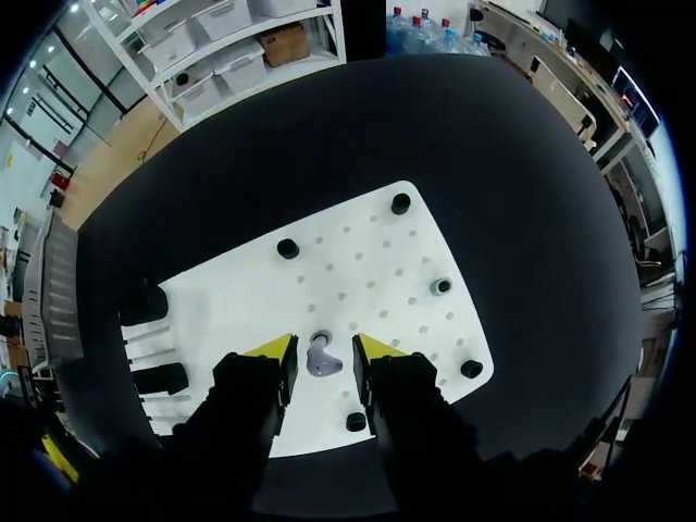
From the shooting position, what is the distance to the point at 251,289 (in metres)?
0.15

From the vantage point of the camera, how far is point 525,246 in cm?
13.9

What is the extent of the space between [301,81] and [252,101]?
0.204ft

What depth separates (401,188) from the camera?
154 mm

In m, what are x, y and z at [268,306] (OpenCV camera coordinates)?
(-0.043, 0.034, 0.143)

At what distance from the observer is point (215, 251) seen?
16.4 centimetres

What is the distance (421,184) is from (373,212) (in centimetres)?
4.8

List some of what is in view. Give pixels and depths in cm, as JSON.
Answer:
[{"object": "small greyish earbud", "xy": [321, 357], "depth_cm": 10.3}, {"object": "white board", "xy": [381, 250], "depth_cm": 14.5}]

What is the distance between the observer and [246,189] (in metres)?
0.17

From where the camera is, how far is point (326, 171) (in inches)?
6.74

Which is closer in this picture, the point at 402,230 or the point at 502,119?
the point at 402,230

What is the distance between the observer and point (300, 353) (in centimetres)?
13.3

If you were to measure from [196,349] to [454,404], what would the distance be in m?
0.19

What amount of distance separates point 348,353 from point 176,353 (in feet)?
0.44

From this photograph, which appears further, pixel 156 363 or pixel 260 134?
pixel 260 134

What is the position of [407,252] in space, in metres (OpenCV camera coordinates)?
(0.047, 0.000, 0.143)

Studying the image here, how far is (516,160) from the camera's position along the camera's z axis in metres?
0.16

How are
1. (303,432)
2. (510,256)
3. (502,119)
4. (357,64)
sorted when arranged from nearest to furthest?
(303,432)
(510,256)
(502,119)
(357,64)
